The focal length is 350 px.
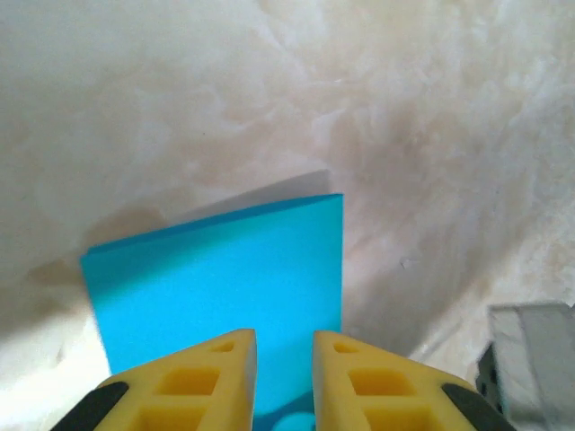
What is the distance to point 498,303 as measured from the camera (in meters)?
0.31

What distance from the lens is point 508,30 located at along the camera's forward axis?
0.24 meters

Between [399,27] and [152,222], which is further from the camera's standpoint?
[399,27]

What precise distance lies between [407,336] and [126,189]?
190 mm

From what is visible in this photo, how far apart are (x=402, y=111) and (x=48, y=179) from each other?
0.16 meters

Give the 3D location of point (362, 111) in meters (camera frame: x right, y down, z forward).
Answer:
(0.037, -0.049, 0.163)

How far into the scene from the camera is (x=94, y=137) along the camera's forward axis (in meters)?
0.10

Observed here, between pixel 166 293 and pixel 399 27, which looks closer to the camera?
pixel 166 293

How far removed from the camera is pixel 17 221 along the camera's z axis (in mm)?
92

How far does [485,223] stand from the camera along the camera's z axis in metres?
0.27

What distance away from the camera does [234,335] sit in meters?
0.09

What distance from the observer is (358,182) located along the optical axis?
170 mm

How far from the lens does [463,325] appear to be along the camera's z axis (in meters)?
0.27

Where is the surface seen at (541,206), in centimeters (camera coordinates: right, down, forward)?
(24.9, -1.1, 33.5)

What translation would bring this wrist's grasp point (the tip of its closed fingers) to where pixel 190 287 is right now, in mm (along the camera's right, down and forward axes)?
(-31, -11, 24)

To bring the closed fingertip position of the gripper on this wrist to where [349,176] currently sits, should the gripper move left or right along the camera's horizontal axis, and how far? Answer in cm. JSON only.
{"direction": "right", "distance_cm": 3.1}

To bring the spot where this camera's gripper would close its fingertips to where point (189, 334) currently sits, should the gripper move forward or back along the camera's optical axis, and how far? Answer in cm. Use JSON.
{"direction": "forward", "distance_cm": 2.8}

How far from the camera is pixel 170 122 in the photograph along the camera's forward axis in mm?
111

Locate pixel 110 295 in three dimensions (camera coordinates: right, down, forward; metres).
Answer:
(-0.050, 0.023, 0.104)

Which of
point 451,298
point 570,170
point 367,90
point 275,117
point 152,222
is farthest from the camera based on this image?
point 570,170

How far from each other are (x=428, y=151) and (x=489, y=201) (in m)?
0.10

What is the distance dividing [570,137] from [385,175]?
0.30 metres

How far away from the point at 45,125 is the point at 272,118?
0.242ft

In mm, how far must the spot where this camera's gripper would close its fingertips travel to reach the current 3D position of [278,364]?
64

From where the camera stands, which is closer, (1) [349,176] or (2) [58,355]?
(2) [58,355]

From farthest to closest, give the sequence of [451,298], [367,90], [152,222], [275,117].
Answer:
[451,298] → [367,90] → [275,117] → [152,222]
